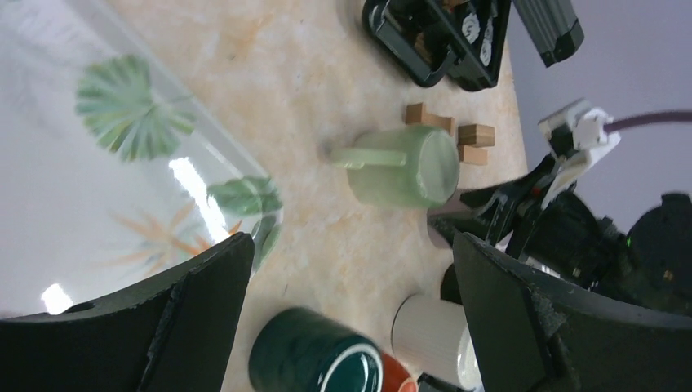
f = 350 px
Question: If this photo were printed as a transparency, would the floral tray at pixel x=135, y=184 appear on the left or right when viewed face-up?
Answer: left

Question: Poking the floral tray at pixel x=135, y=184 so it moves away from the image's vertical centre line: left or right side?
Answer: right

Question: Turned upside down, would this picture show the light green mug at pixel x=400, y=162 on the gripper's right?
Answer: no

